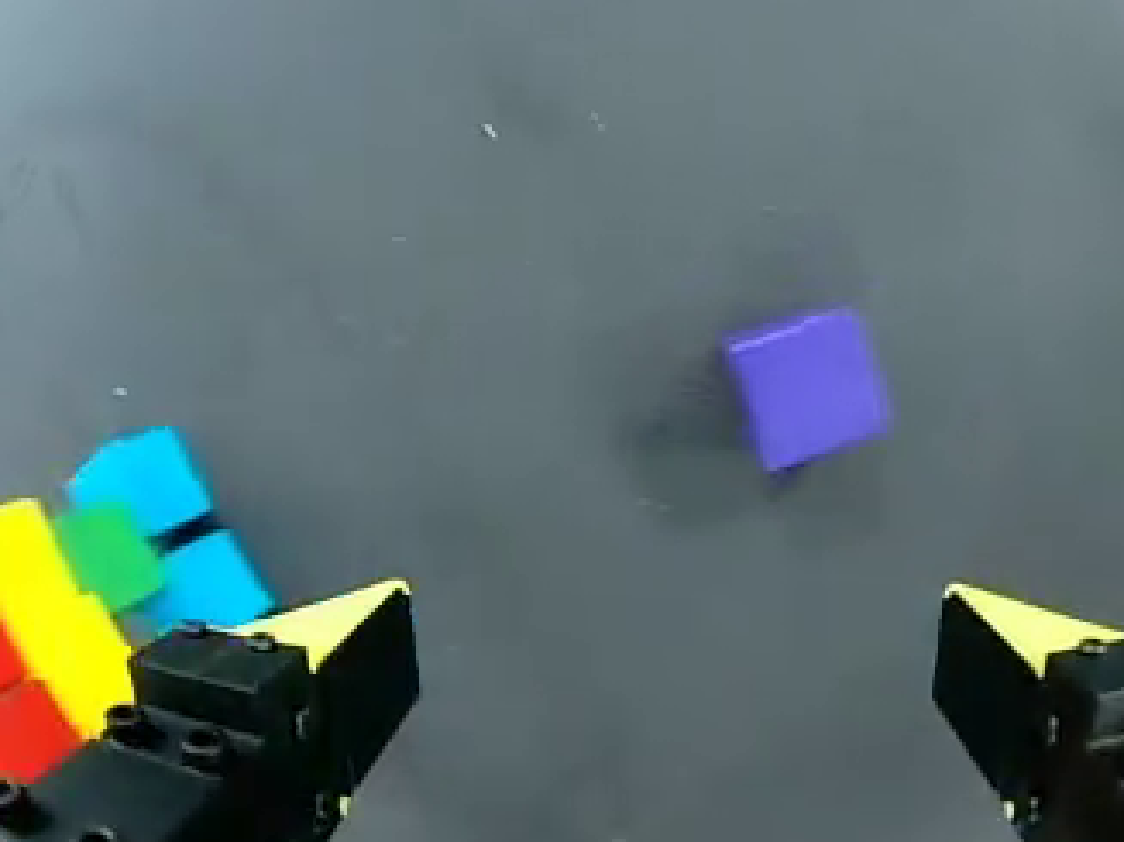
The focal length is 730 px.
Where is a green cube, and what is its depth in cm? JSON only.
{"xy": [108, 555], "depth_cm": 14.5}
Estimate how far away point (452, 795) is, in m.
0.19
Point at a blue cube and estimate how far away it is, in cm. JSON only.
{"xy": [146, 472], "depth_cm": 17.1}
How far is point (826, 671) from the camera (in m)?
0.19
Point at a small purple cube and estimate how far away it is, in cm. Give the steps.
Position in the image: (812, 383)
Endpoints: (788, 317), (831, 451)
Size in the image = √((831 − 788)² + (451 − 317)²) = 141 px
Real size ≈ 3.1 cm
Distance = focal length × real size ÷ size in the image = 730 × 3.1 ÷ 141 = 16.0 cm
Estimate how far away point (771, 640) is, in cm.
18.8
